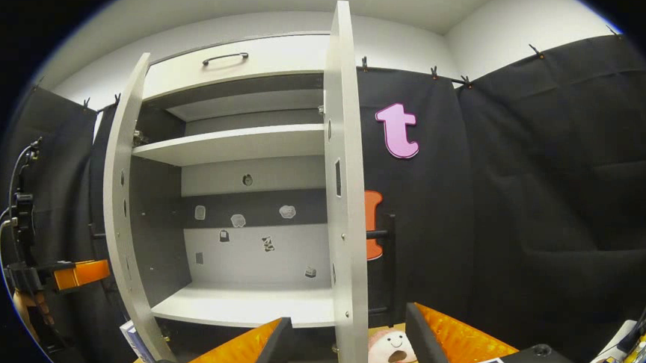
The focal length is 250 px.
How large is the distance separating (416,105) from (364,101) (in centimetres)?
24.7

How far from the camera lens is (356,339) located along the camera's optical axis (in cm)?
18.0

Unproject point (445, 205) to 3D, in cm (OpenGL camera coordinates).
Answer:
(52.3, -10.4, -91.9)

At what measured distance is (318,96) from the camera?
629 millimetres

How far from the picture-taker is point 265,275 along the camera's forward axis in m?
0.687

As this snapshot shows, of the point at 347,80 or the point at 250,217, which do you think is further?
the point at 250,217

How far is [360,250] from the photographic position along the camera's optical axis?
0.624ft

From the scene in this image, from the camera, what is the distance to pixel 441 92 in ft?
3.353

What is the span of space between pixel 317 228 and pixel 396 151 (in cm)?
49.2

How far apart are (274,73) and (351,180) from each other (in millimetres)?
406

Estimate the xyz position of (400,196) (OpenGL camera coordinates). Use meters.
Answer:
(0.307, -0.064, -0.915)

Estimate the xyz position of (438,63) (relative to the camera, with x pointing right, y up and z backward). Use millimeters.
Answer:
(665, 849, -1177)

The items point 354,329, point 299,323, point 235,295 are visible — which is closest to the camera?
point 354,329

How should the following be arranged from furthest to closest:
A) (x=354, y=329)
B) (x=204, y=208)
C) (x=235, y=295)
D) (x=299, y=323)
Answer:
(x=204, y=208) > (x=235, y=295) > (x=299, y=323) > (x=354, y=329)

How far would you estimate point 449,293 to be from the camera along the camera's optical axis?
2.781 feet

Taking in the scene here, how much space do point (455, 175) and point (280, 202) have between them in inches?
29.92

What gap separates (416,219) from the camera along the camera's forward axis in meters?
0.903

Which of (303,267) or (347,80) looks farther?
(303,267)

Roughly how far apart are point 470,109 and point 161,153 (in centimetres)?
126.7

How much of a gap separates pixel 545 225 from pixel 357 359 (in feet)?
2.931

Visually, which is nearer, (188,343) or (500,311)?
(188,343)

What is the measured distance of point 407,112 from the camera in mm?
985

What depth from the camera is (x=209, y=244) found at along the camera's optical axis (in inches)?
26.88
